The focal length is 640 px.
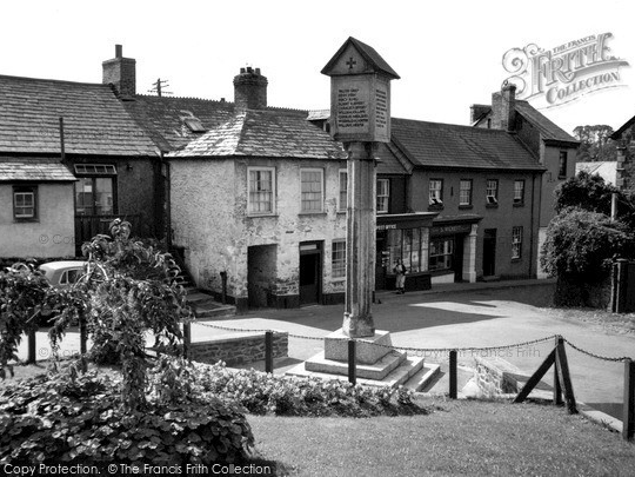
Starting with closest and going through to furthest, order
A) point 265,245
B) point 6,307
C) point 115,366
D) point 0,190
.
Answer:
1. point 6,307
2. point 115,366
3. point 0,190
4. point 265,245

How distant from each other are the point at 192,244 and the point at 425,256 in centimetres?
1216

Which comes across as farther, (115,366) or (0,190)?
(0,190)

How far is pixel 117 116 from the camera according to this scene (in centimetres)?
2579

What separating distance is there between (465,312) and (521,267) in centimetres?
1669

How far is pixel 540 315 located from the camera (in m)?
24.0

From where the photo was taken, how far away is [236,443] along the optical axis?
6.74 meters

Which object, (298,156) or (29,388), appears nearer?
(29,388)

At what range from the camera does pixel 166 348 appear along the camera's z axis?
720 cm

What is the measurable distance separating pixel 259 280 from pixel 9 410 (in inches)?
676

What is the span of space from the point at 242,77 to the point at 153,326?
64.5ft

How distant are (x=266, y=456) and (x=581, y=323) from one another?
704 inches

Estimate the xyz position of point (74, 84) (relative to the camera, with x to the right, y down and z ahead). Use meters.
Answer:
(-10.28, -6.52, 26.82)

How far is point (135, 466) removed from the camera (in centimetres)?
625

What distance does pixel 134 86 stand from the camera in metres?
28.5

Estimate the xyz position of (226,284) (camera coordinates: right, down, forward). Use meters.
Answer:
(-3.26, 1.64, 22.74)

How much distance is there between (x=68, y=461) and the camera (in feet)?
20.8

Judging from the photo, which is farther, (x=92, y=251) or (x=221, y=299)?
(x=221, y=299)

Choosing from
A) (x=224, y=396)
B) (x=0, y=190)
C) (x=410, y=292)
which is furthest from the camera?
(x=410, y=292)

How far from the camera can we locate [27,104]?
24.1 meters

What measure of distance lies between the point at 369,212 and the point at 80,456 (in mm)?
7895

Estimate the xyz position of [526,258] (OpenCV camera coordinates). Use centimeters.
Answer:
(1272, 122, 3901)

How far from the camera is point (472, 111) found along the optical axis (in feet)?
147
